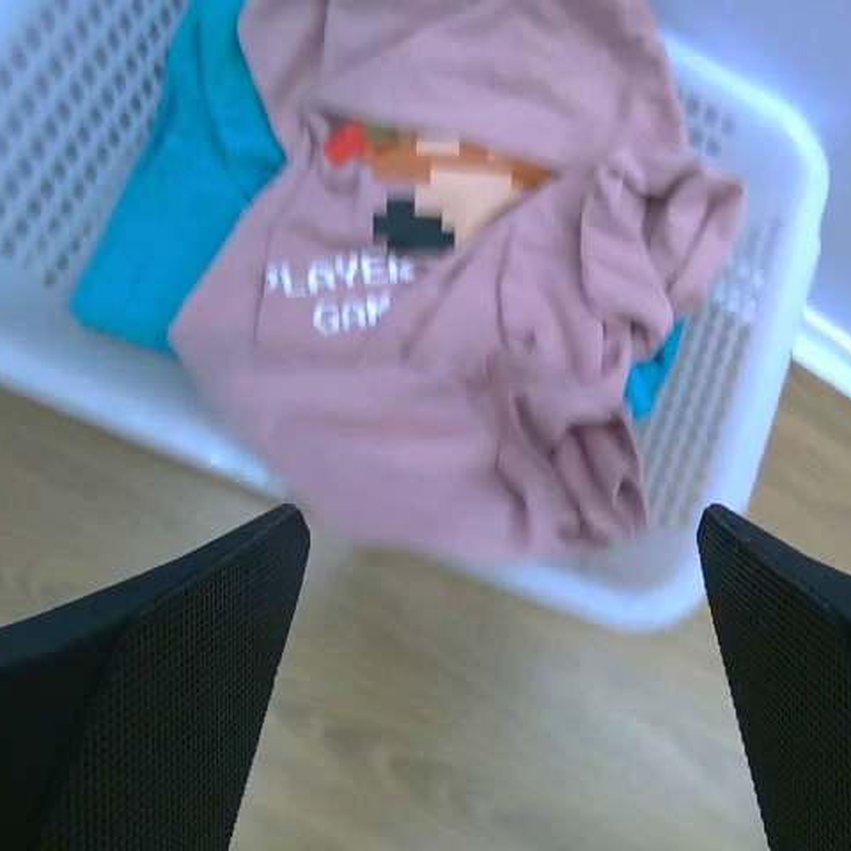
Question: Suppose the planner flips the frame vertically. Which side, right or left, holds the white basket @ [59, 78]?
Answer: left

Question: Starting from the centre of the picture, which direction leads away from the white basket @ [59, 78], left or right?
Answer: right

